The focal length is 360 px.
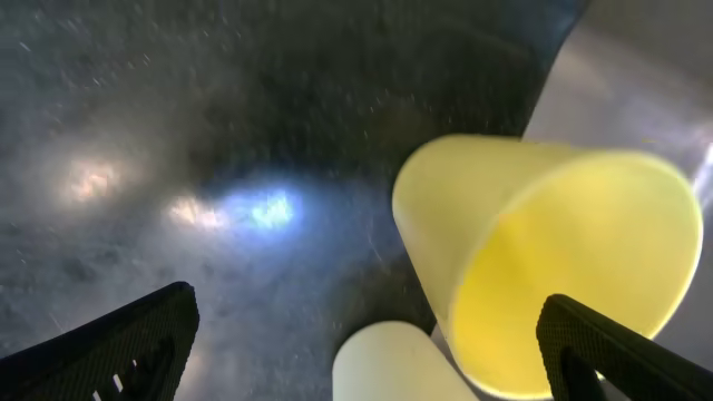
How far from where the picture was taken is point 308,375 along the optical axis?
7.77 inches

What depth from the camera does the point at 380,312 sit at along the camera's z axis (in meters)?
0.195

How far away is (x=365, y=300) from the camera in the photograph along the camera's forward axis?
0.190 meters

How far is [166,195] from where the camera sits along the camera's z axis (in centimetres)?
14.9

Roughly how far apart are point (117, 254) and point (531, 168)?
16.0cm

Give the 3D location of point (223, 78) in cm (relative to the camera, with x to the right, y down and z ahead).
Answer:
(-4.9, -4.8, 14.0)

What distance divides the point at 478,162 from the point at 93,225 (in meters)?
0.151

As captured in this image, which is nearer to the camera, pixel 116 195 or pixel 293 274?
pixel 116 195

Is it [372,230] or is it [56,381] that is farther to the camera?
[372,230]

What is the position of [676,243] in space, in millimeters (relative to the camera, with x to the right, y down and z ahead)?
(94, 12, 102)

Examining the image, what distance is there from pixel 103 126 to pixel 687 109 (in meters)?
0.289

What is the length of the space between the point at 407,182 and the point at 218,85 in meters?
0.086

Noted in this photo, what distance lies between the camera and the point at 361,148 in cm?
16.2

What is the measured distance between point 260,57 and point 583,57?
152 millimetres

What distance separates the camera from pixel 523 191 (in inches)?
3.45

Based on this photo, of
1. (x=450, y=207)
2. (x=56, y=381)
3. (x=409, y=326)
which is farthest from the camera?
(x=409, y=326)

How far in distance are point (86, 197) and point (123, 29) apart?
6.6 cm

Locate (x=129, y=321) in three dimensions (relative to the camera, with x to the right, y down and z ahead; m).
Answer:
(-0.049, 0.027, 0.080)

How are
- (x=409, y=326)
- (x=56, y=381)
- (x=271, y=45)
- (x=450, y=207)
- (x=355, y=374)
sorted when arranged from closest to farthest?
(x=56, y=381)
(x=450, y=207)
(x=271, y=45)
(x=355, y=374)
(x=409, y=326)

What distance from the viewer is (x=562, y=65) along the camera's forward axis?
0.562 feet

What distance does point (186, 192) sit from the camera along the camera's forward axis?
0.150 m

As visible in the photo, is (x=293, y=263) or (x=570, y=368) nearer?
(x=570, y=368)

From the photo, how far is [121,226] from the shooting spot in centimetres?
14.9
